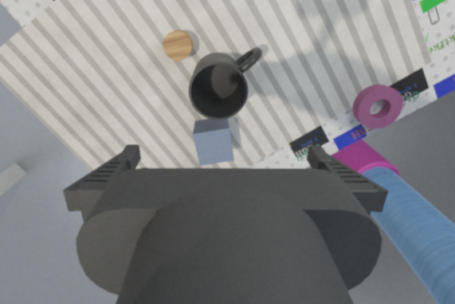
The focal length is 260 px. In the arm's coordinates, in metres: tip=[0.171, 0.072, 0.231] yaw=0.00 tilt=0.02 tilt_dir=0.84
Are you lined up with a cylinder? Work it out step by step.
Cylinder: pixel (178, 45)
Where the gripper would land: (217, 72)
Error right in the picture ~ -0.055 m
Error up in the picture ~ 0.043 m
Picture right, in the arm's axes = (cos(yaw), sin(yaw)) = (cos(0.00), sin(0.00)) = (1.000, 0.000)
Picture up, in the arm's axes = (-sin(yaw), cos(yaw)) = (0.000, 1.000)
Move = error right * picture right + error up * picture up = -0.055 * (1.000, 0.000) + 0.043 * (0.000, 1.000) = (-0.055, 0.043) m
Target = tip + move = (0.171, 0.072) + (-0.055, 0.043) = (0.116, 0.115) m
Distance to move = sqrt((-0.055)**2 + 0.043**2) = 0.070 m
Lined up (within 0.02 m)? 0.070 >= 0.02, so no
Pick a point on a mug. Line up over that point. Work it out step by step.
Mug: pixel (221, 84)
Where the gripper would land: (217, 72)
Error right in the picture ~ 0.005 m
Error up in the picture ~ -0.018 m
Picture right, in the arm's axes = (cos(yaw), sin(yaw)) = (cos(0.00), sin(0.00)) = (1.000, 0.000)
Picture up, in the arm's axes = (-sin(yaw), cos(yaw)) = (0.000, 1.000)
Move = error right * picture right + error up * picture up = 0.005 * (1.000, 0.000) + (-0.018) * (0.000, 1.000) = (0.005, -0.018) m
Target = tip + move = (0.171, 0.072) + (0.005, -0.018) = (0.176, 0.054) m
Distance to move = sqrt(0.005**2 + (-0.018)**2) = 0.019 m
Already lined up (within 0.02 m)? 0.019 < 0.02, so yes
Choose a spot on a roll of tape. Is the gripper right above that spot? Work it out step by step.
Roll of tape: pixel (386, 110)
Where the gripper would land: (217, 72)
Error right in the picture ~ 0.271 m
Error up in the picture ~ -0.058 m
Picture right, in the arm's axes = (cos(yaw), sin(yaw)) = (cos(0.00), sin(0.00)) = (1.000, 0.000)
Picture up, in the arm's axes = (-sin(yaw), cos(yaw)) = (0.000, 1.000)
Move = error right * picture right + error up * picture up = 0.271 * (1.000, 0.000) + (-0.058) * (0.000, 1.000) = (0.271, -0.058) m
Target = tip + move = (0.171, 0.072) + (0.271, -0.058) = (0.442, 0.014) m
Distance to move = sqrt(0.271**2 + (-0.058)**2) = 0.277 m
Lined up (within 0.02 m)? 0.277 >= 0.02, so no
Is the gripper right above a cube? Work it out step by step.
Cube: pixel (213, 141)
Where the gripper would land: (217, 72)
Error right in the picture ~ -0.008 m
Error up in the picture ~ -0.092 m
Picture right, in the arm's axes = (cos(yaw), sin(yaw)) = (cos(0.00), sin(0.00)) = (1.000, 0.000)
Picture up, in the arm's axes = (-sin(yaw), cos(yaw)) = (0.000, 1.000)
Move = error right * picture right + error up * picture up = -0.008 * (1.000, 0.000) + (-0.092) * (0.000, 1.000) = (-0.008, -0.092) m
Target = tip + move = (0.171, 0.072) + (-0.008, -0.092) = (0.163, -0.020) m
Distance to move = sqrt((-0.008)**2 + (-0.092)**2) = 0.092 m
Lined up (within 0.02 m)? 0.092 >= 0.02, so no
